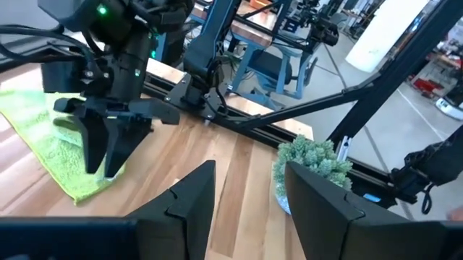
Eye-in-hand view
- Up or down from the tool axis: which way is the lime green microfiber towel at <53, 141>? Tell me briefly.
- Move the gripper down.
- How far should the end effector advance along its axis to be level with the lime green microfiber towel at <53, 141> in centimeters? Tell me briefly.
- The lime green microfiber towel at <53, 141>: 25.5 cm.
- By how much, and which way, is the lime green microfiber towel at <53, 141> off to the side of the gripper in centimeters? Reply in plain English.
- 30.6 cm left to line up with the lime green microfiber towel at <53, 141>.
